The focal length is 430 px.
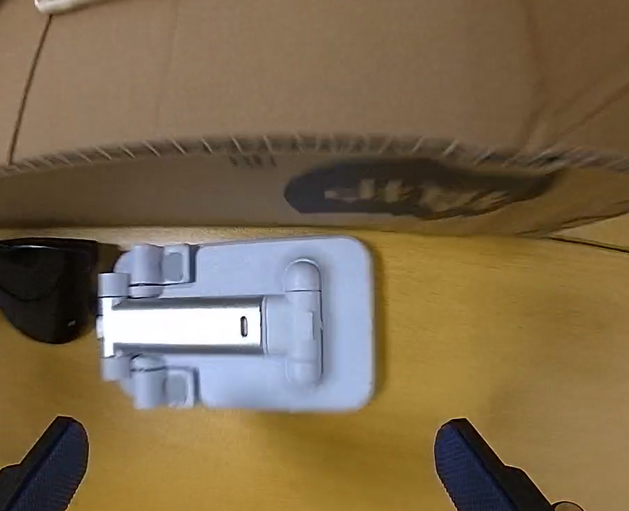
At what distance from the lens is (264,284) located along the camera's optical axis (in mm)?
151

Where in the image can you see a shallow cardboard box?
(197, 192)

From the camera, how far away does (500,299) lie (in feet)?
0.513

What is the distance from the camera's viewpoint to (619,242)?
0.152 metres

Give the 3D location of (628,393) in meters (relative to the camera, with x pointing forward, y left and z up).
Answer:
(0.146, -0.142, -0.056)

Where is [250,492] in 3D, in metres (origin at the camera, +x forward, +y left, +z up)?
(0.161, 0.025, -0.100)

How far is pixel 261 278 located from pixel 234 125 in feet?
0.213

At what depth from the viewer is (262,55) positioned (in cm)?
17.0

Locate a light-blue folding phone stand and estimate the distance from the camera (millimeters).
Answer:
(246, 324), 144 millimeters

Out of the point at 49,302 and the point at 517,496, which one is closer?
the point at 517,496

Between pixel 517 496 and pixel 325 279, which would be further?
pixel 325 279

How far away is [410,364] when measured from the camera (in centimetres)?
15.8

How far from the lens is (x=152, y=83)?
0.176m

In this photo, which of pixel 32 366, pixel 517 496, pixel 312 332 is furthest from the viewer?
pixel 32 366

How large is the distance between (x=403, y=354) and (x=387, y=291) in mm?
25

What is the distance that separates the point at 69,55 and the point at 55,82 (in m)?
0.017

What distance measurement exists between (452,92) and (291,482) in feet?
0.559

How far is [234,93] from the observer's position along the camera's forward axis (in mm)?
169

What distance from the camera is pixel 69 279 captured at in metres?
0.164
